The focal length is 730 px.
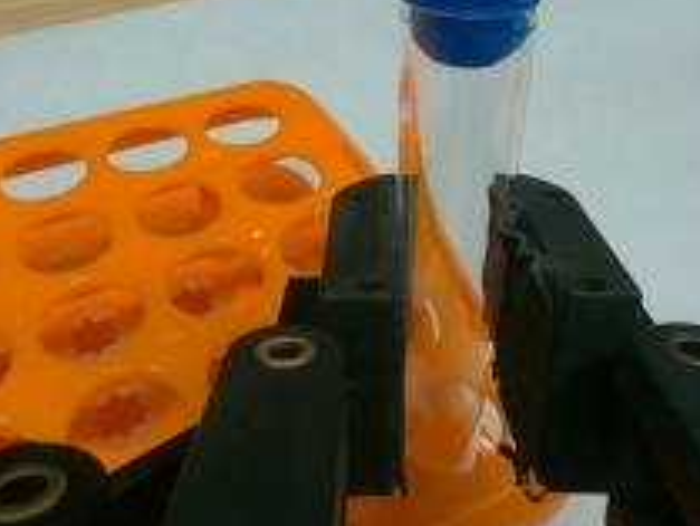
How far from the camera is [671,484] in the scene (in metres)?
0.062

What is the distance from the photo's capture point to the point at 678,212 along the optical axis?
22.7 cm

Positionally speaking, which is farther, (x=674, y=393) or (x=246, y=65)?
(x=246, y=65)

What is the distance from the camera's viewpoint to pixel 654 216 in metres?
0.225

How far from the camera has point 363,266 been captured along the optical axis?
0.258 feet

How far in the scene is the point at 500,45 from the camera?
0.063 meters

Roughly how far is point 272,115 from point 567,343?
119 mm

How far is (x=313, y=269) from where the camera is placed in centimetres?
14.3

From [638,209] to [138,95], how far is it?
0.577ft

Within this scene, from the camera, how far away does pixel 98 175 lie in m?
0.157

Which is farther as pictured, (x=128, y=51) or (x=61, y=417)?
(x=128, y=51)

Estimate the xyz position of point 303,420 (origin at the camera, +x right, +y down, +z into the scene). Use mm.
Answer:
(-4, 13, 62)

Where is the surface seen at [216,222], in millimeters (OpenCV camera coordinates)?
(-27, -8, 148)

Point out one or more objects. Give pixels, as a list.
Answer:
- clear tube [457,169]

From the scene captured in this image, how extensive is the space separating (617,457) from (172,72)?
236mm

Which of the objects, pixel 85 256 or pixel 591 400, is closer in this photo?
pixel 591 400

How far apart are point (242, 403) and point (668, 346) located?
0.041 metres

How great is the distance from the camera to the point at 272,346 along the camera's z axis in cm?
7.3
